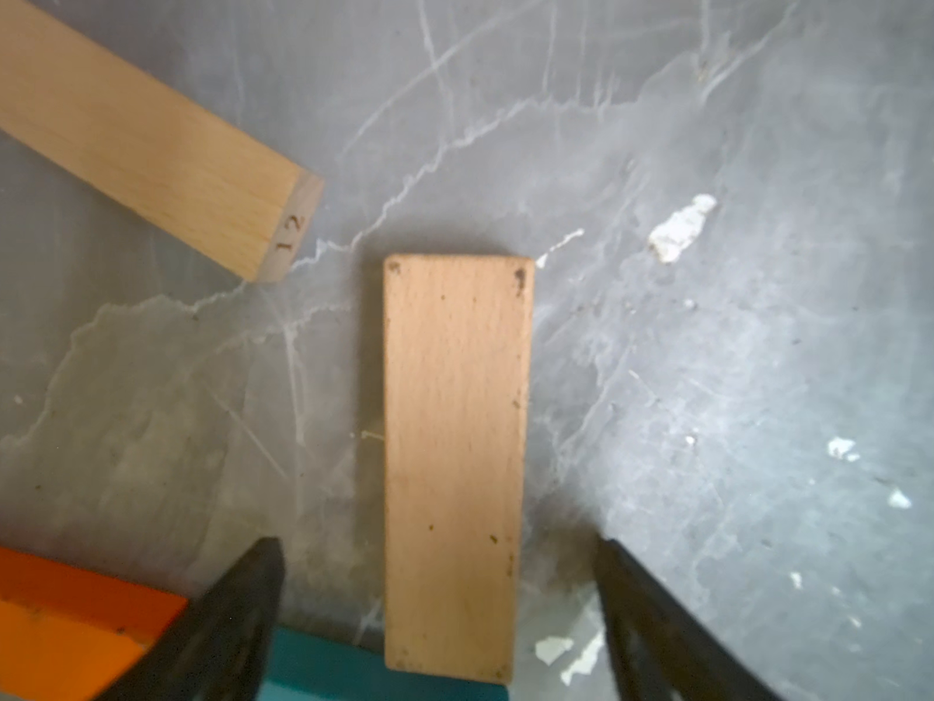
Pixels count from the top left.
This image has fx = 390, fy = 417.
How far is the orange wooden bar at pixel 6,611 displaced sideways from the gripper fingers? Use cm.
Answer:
The lateral shift required before the jaws line up with the orange wooden bar at pixel 6,611 is 11.1 cm left.
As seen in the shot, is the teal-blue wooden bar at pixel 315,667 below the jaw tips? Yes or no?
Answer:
Yes.
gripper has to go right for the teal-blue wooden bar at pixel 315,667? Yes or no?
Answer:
no
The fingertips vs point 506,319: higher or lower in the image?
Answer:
In the image, the fingertips appear lower than point 506,319.
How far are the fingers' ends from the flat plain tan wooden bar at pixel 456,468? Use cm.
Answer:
Measured at the fingertips, my distance to the flat plain tan wooden bar at pixel 456,468 is 2.8 cm.
